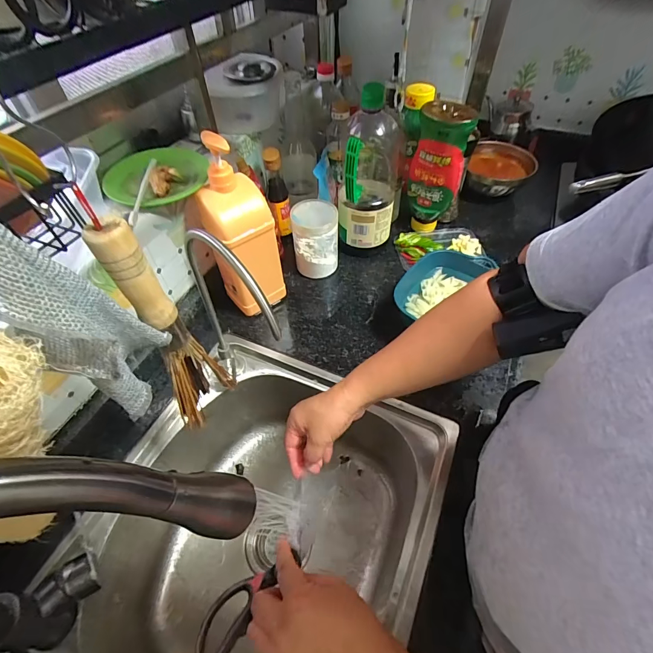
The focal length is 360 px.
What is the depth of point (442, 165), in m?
0.66
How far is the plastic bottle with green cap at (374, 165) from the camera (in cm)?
64.4
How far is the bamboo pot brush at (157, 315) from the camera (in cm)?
33.0
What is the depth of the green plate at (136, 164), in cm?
53.0
